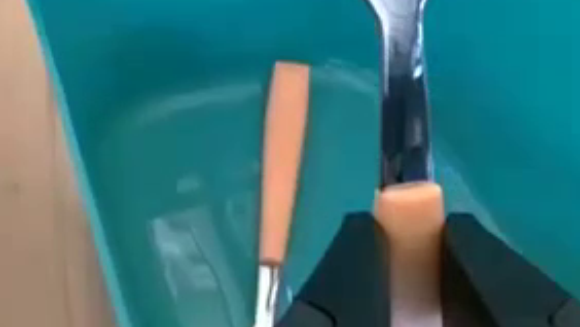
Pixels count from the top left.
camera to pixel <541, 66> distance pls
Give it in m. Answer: about 0.275 m
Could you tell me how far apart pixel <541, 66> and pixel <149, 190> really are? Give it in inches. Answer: about 6.8 in
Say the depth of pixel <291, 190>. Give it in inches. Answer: about 10.9 in
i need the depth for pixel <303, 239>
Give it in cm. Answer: about 27.9 cm
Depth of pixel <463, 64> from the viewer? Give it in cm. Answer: about 31.2 cm
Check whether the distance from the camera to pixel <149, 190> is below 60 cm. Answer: yep
